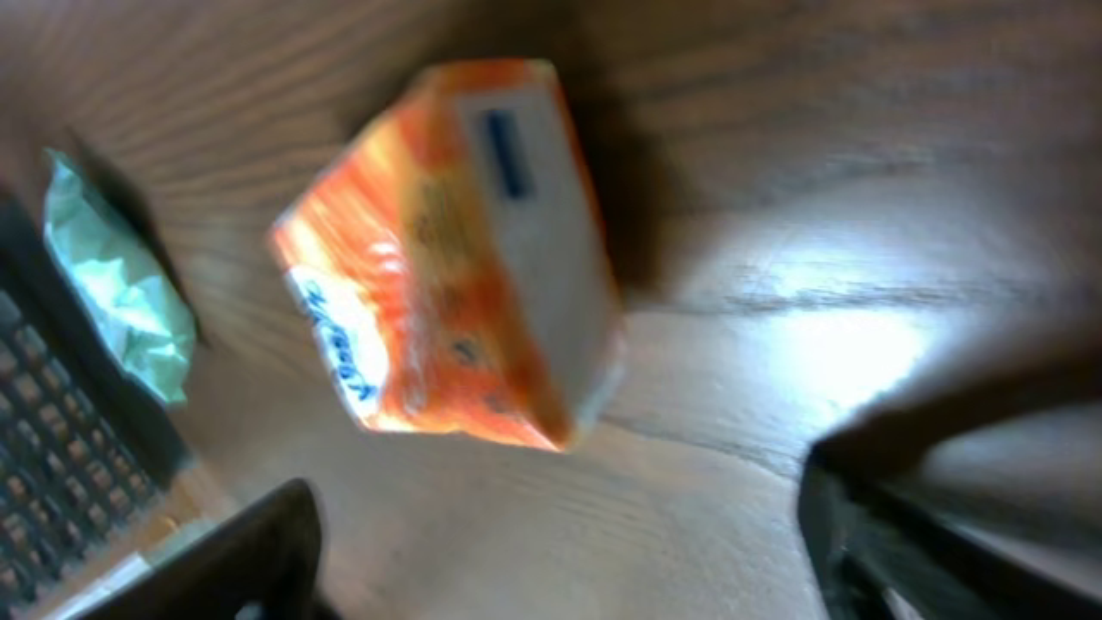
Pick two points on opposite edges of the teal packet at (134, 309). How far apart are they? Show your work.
True span ≈ 11.6 cm
Edge pixels: (52, 181), (182, 383)
Span in the image = √((182 - 52)² + (383 - 181)²) = 240 px
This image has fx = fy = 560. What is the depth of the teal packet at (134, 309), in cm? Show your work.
Distance = focal length · true span / span in the image = 560 · 11.6 / 240 = 27.1 cm
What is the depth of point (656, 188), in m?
0.09
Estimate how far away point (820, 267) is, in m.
0.08
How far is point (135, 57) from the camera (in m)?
0.18
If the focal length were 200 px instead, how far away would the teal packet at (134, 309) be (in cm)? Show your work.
Distance = focal length · true span / span in the image = 200 · 11.6 / 240 = 9.7 cm
